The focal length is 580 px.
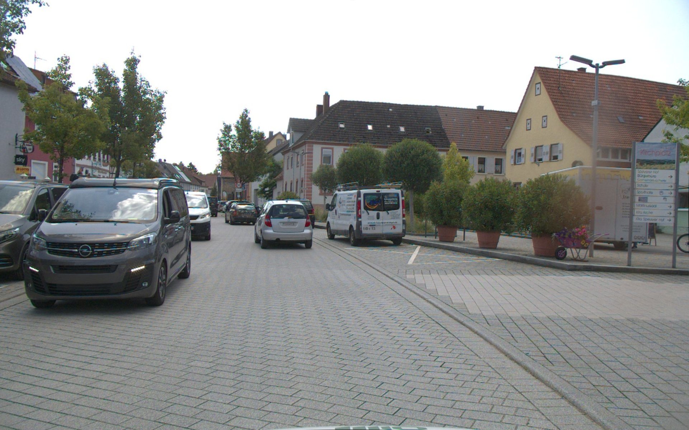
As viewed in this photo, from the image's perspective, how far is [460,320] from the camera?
793cm

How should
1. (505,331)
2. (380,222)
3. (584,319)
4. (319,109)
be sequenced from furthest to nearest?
(319,109) > (380,222) > (584,319) > (505,331)

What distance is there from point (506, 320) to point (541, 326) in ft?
1.64

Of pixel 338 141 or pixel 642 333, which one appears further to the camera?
pixel 338 141

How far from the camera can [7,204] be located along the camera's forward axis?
13.6m

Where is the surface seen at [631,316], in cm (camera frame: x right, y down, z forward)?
(404, 144, 832)

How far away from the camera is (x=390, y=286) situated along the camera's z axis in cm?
1141

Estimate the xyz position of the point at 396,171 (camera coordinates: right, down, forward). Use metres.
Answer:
(2.19, -1.80, 27.32)

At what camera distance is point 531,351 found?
6.26 meters

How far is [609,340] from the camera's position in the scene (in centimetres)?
688

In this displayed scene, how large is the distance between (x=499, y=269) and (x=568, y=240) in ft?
6.43

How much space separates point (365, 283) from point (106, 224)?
16.8ft

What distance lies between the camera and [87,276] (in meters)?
8.51

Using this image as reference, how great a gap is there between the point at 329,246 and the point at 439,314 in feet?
42.6

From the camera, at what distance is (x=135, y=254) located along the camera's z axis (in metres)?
8.71

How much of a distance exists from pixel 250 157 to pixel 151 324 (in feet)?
162

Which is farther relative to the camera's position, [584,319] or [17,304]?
[17,304]

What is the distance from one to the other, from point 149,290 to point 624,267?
10415mm

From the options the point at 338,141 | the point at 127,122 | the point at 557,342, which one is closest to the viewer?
the point at 557,342

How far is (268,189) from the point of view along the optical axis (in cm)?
7508

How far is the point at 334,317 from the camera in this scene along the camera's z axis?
8.24 m

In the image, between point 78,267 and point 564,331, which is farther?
point 78,267

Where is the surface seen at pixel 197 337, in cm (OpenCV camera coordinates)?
(-185, 145, 700)
